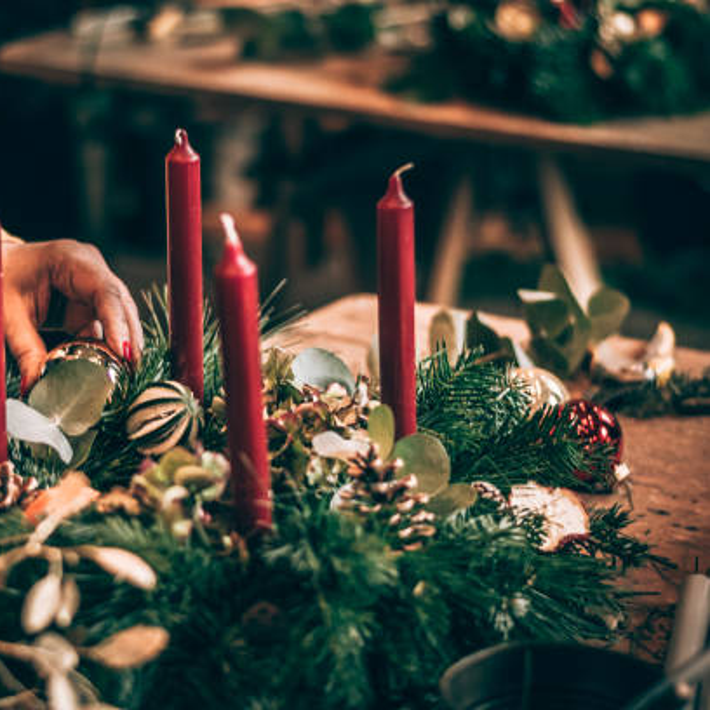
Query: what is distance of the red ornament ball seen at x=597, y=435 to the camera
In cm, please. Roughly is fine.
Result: 112 centimeters.
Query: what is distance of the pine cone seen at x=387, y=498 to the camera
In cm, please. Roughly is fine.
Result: 91 centimeters.
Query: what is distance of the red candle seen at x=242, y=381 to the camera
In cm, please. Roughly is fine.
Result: 84 centimeters.
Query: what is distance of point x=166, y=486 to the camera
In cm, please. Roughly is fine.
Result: 90 centimeters.
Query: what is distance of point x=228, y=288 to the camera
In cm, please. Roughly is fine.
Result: 82 centimeters.
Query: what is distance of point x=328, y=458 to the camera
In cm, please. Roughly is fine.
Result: 95 centimeters.
